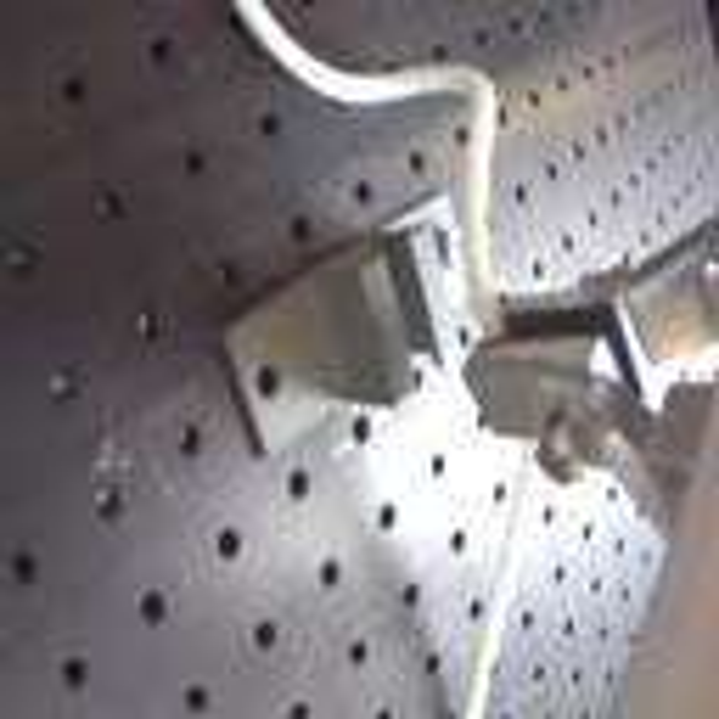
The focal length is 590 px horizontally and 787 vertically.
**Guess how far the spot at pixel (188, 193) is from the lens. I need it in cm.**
14.3 centimeters

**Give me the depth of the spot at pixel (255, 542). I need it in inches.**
6.2 inches

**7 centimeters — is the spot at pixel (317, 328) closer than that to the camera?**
no

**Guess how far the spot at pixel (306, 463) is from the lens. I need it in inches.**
6.5 inches

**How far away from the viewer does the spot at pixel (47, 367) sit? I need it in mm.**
123 millimeters

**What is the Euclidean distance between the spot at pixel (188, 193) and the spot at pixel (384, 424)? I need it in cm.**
7.9 centimeters

